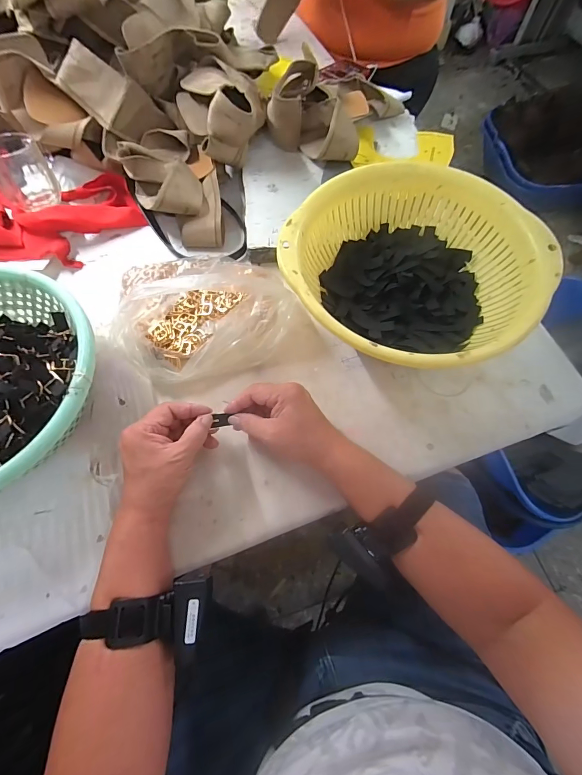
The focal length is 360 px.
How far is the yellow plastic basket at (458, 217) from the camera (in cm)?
42.9
